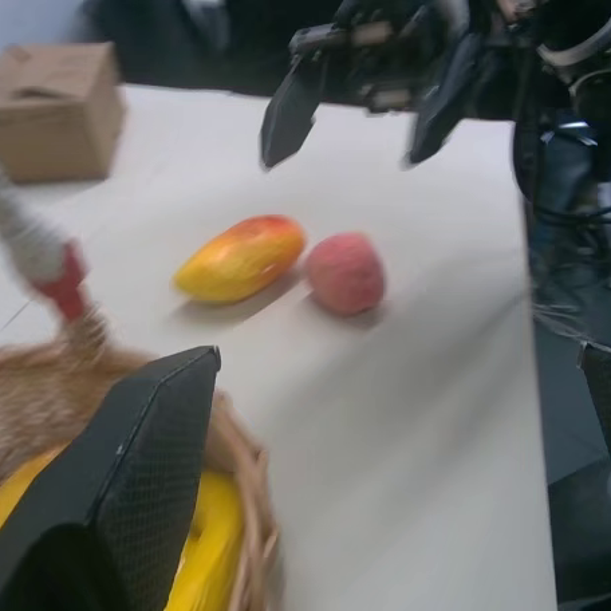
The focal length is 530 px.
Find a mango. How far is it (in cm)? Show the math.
Pixel: (255, 251)
Endpoints: (188, 294), (299, 225)
Size in pixels = √((299 − 188)² + (294 − 225)²) = 131 px
True size ≈ 10.2 cm
Depth = focal length × true size / size in pixels = 530 × 10.2 / 131 = 41.3 cm
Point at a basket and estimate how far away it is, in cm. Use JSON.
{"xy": [28, 398], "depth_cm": 24.7}
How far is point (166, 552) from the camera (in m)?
0.072
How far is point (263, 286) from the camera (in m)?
0.419
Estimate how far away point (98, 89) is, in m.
0.585
